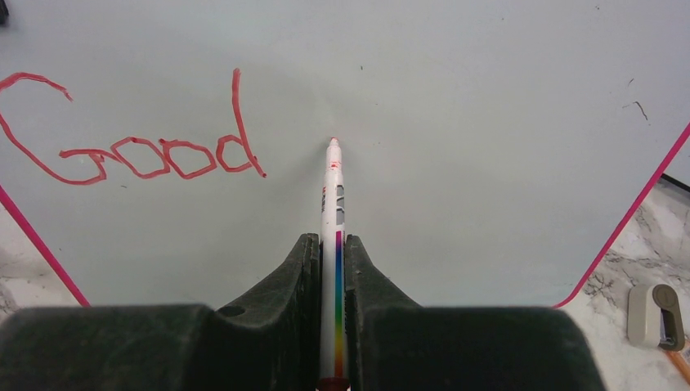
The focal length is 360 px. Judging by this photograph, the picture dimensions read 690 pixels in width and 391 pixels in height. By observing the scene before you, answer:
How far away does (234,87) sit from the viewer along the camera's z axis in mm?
177

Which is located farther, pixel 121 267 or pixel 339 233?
pixel 121 267

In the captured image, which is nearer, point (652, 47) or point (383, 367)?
point (383, 367)

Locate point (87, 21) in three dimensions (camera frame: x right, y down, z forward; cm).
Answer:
(-11.1, -7.5, 15.3)

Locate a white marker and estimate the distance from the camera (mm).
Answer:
[333,204], 152 mm

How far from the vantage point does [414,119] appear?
19.7cm

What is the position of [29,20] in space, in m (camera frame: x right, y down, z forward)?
(-0.134, -0.074, 0.150)

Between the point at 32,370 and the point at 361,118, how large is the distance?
176mm

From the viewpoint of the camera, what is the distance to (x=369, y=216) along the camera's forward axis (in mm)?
239

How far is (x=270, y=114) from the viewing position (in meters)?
0.19

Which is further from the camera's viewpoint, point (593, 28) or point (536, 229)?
point (536, 229)

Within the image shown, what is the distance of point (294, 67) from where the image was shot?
17.4 centimetres

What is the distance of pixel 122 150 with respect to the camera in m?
0.19

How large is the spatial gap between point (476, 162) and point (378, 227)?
7.7 cm

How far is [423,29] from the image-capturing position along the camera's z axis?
0.553ft

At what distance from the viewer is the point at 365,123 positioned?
0.20 m

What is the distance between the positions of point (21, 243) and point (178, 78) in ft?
1.00

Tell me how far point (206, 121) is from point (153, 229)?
88mm
